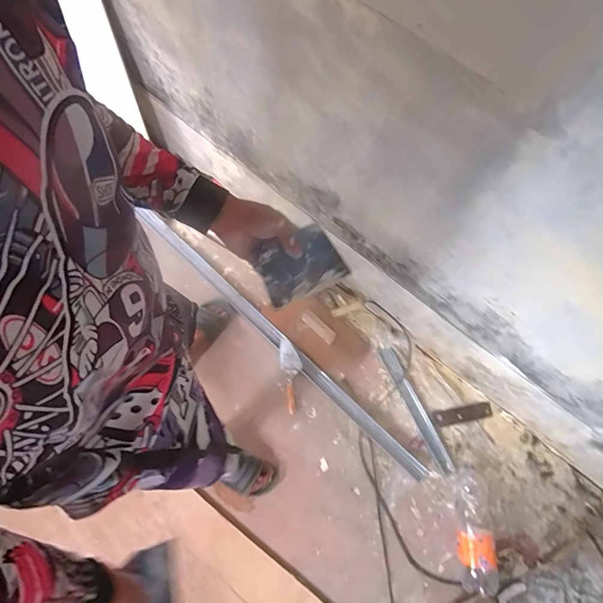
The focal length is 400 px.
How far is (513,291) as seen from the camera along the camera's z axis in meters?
0.849

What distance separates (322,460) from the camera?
1.286 metres

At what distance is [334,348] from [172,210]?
94.5 cm

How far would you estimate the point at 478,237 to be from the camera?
2.623 ft

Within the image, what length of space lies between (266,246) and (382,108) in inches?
13.71

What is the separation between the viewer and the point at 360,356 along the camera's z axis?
1.386 metres

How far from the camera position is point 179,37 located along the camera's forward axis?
96.8 centimetres

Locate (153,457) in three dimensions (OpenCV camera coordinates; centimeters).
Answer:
(-19.4, 20.5, 52.4)

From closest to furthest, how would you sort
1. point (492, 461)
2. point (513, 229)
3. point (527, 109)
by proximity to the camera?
point (527, 109), point (513, 229), point (492, 461)

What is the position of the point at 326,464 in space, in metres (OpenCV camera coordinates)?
(0.082, 0.523, 1.280)

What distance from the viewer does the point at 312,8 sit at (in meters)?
0.635

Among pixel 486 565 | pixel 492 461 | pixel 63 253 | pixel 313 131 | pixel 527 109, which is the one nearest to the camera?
pixel 63 253

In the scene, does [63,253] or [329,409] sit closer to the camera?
[63,253]

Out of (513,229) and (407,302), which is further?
(407,302)

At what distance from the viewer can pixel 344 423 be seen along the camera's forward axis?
131.7 centimetres

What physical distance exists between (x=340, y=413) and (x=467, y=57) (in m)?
1.060

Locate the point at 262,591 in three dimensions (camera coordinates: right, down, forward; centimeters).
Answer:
(-11.4, 84.5, 115.9)

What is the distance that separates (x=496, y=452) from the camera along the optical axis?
1.322 meters

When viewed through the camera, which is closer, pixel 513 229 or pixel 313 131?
pixel 513 229

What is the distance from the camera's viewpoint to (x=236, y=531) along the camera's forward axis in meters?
1.215

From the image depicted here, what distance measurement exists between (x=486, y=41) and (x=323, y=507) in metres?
1.238

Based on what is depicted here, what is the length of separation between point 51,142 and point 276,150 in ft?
2.909

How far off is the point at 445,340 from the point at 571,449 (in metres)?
0.526
